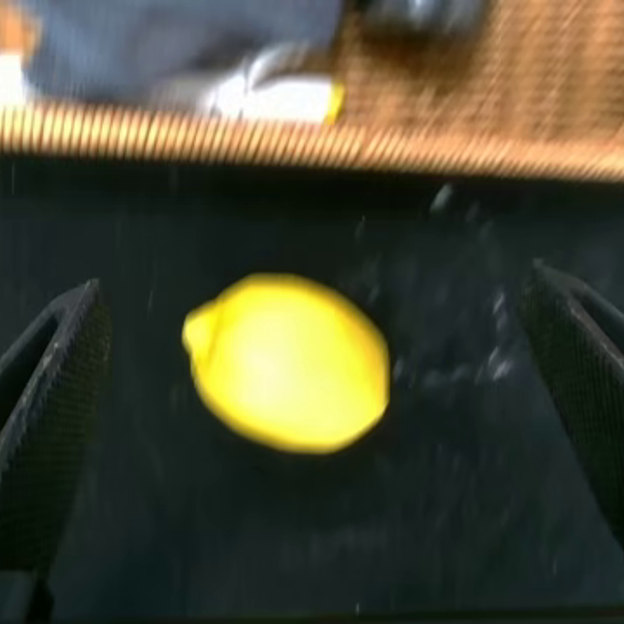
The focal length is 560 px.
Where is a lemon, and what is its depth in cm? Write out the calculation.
Location: (285, 345)
Opposite edges: (237, 284), (342, 445)
Span in pixels = √((342 − 237)² + (445 − 284)²) = 192 px
Physical span ≈ 7.4 cm
Distance from the camera = focal length × physical span / span in pixels = 560 × 7.4 / 192 = 21.6 cm
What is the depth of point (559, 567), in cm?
30.6
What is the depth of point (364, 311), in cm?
25.7
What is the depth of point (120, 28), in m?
0.160
